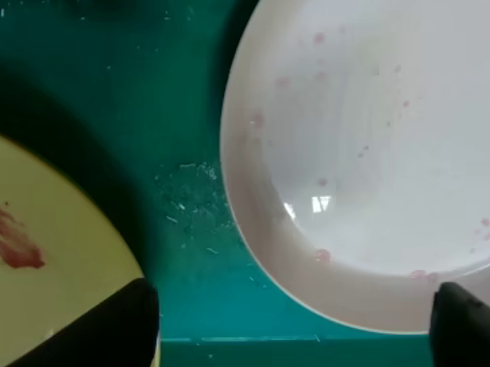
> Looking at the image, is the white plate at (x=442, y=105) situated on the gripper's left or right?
right
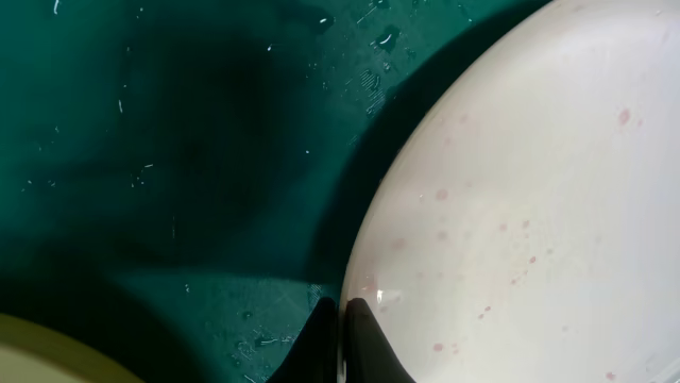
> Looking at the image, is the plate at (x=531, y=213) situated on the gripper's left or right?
right
